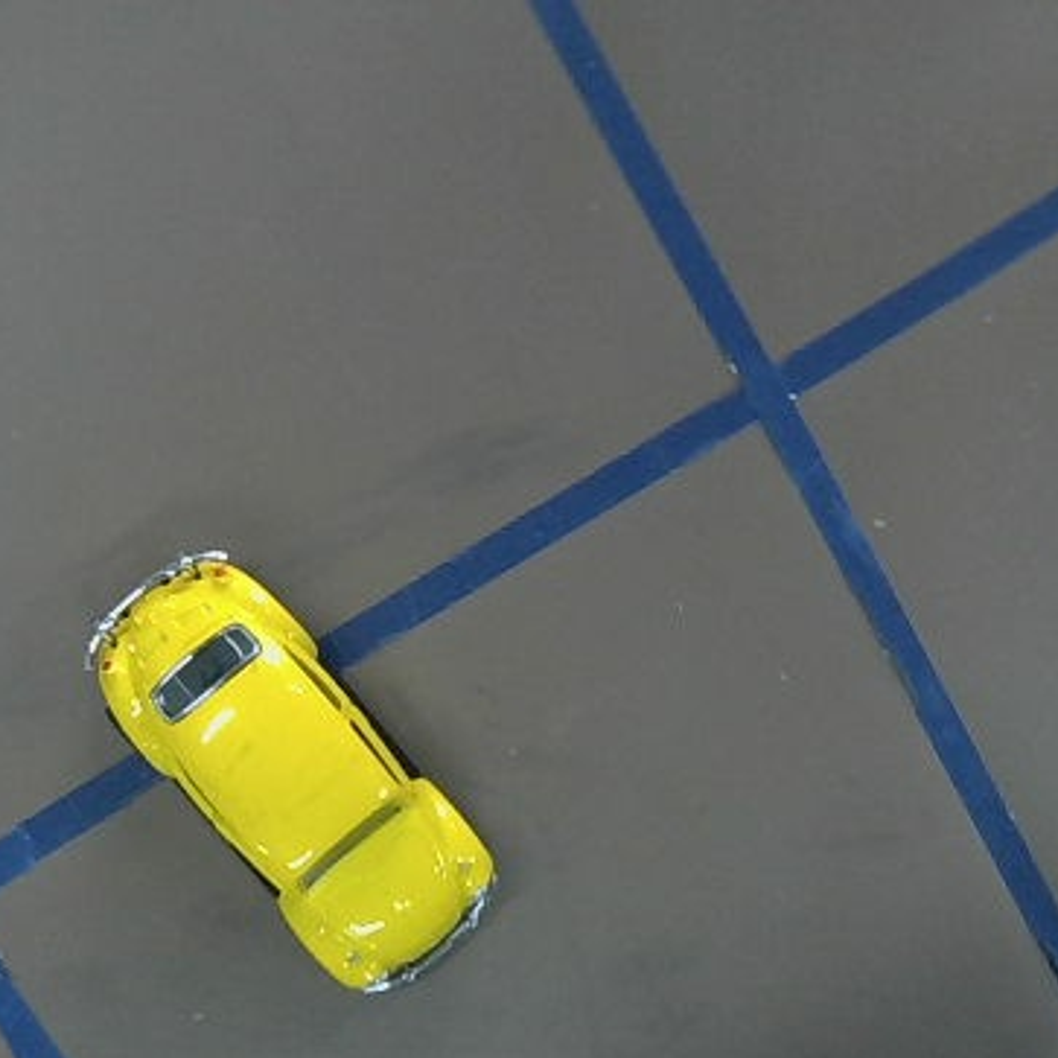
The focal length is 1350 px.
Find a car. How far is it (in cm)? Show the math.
Position in the image: (220, 692)
Edges: (134, 588), (445, 951)
Size in the image = √((445 − 134)² + (951 − 588)²) = 478 px
Physical size ≈ 11.3 cm
Distance from the camera = focal length × physical size ÷ size in the image = 1350 × 11.3 ÷ 478 = 31.9 cm
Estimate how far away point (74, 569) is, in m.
0.319
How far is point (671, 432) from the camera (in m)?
0.336
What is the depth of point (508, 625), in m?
0.335
